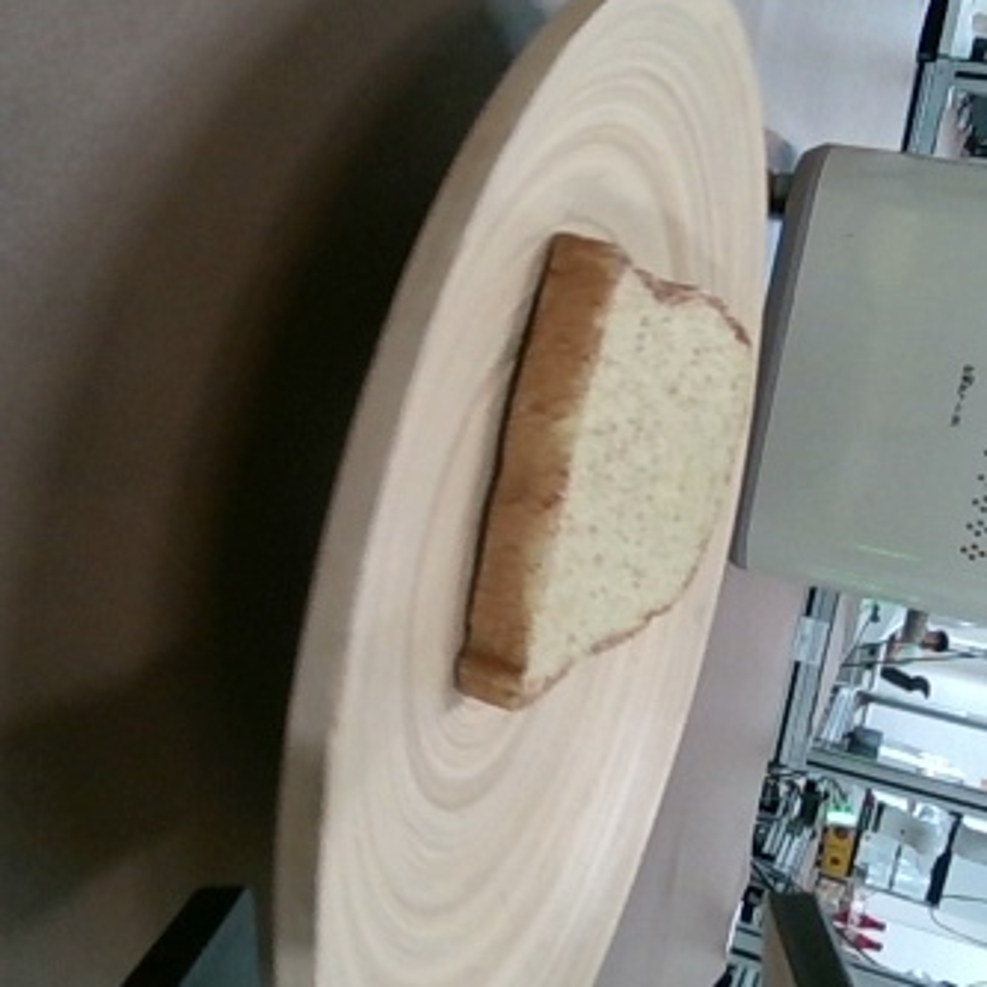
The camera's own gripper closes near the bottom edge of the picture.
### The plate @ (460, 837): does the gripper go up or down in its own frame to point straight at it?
down

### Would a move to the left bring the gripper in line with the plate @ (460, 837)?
Yes

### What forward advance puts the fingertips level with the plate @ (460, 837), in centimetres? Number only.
14

